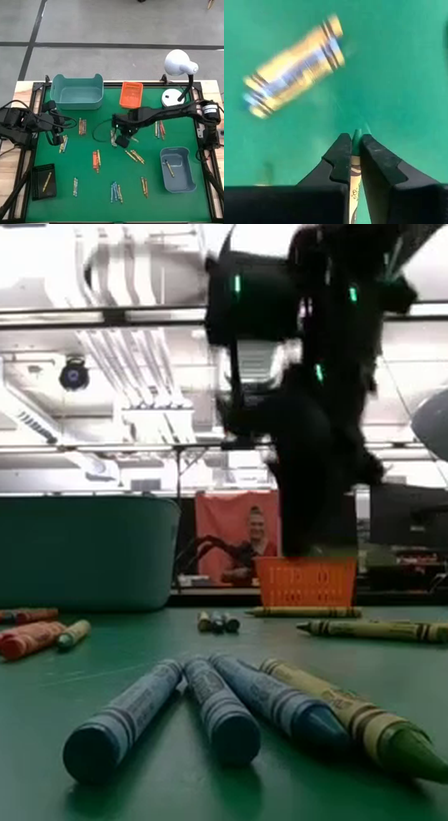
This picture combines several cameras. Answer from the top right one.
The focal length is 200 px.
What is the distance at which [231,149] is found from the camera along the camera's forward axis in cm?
16.3

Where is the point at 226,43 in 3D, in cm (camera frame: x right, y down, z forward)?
(-8.3, -5.2, 15.4)

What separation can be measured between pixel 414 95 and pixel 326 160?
0.343 ft

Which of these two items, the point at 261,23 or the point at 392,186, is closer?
the point at 392,186

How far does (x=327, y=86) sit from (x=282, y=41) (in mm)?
47

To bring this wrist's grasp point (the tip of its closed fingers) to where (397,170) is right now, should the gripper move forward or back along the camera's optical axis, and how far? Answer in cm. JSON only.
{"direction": "back", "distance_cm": 4.2}

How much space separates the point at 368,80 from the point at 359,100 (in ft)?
0.057

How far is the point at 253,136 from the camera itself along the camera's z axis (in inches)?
6.33

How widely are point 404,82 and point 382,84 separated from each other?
0.054 feet

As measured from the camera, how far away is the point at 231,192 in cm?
3.6

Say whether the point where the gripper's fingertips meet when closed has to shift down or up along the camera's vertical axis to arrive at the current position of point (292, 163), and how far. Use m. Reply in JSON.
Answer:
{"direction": "down", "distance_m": 0.023}

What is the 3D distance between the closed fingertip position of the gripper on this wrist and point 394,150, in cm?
6.0

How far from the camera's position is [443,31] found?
0.484 feet

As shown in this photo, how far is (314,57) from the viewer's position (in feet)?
0.482

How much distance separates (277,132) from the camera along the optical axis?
0.160 metres

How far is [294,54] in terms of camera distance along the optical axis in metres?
0.148

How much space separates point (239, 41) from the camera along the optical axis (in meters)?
0.153

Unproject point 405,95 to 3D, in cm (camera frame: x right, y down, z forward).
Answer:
(5.3, -1.3, 15.3)

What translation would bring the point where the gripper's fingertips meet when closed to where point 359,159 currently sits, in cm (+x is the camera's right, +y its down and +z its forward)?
(-0.1, 0.6, -0.8)

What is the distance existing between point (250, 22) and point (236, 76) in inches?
1.65

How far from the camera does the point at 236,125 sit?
0.526ft

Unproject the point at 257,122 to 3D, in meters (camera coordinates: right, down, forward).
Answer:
(-0.061, 0.008, 0.159)

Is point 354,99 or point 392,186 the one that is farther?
point 354,99

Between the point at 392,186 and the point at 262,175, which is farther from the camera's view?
the point at 262,175

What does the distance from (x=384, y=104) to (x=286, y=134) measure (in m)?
0.080
